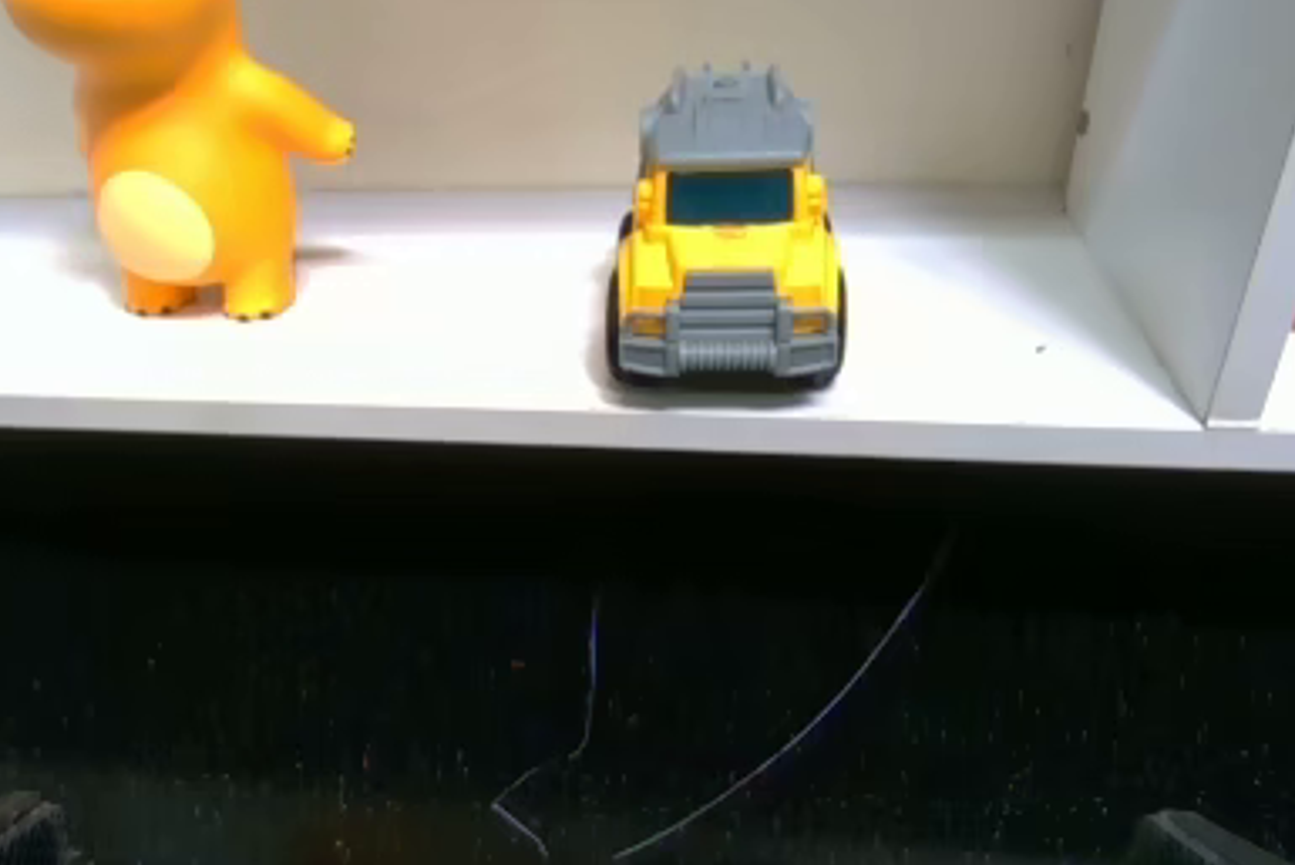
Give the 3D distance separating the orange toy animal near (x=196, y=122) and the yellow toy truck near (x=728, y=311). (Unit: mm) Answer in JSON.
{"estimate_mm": 174}

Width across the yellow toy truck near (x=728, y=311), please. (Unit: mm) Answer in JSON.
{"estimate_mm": 53}

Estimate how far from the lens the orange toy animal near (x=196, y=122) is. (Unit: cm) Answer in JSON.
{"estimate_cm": 32.7}

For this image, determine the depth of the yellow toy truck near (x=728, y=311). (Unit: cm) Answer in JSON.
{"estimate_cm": 26.9}

